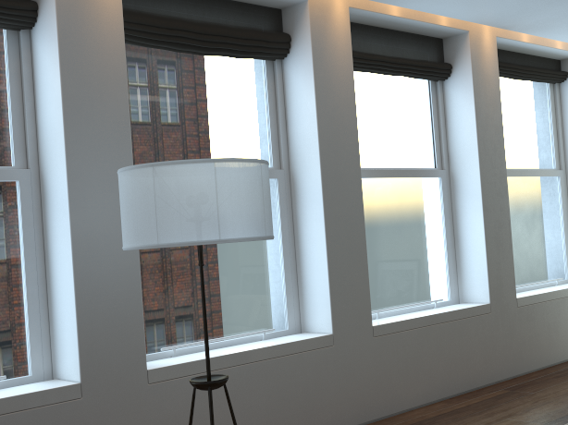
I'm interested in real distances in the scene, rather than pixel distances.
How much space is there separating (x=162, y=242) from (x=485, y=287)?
3.99 metres

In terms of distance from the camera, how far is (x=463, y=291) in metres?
7.02

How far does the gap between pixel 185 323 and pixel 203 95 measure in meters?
1.51

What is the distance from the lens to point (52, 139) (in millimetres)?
4577

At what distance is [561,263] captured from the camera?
8.20m

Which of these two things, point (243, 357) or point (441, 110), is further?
point (441, 110)

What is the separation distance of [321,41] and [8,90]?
84.1 inches

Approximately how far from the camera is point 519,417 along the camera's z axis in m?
5.56

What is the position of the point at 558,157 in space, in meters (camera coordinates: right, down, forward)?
(2.86, -0.57, 8.35)

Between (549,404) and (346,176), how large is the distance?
7.33ft

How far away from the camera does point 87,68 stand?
4.58 meters

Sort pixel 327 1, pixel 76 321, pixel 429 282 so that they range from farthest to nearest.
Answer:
pixel 429 282, pixel 327 1, pixel 76 321

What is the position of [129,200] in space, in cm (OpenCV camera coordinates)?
(-68, -5, 369)

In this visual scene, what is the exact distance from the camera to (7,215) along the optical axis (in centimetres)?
459

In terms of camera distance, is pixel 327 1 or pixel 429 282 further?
pixel 429 282

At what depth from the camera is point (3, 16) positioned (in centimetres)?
454

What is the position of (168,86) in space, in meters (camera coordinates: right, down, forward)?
(-0.73, -0.81, 5.35)

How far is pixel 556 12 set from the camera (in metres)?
6.40

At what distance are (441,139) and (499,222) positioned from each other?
0.87m

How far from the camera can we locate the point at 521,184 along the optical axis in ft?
25.7

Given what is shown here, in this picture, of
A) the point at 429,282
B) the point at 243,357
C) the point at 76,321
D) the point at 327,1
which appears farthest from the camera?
the point at 429,282

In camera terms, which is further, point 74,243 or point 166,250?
point 166,250

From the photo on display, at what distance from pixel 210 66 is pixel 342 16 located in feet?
3.48
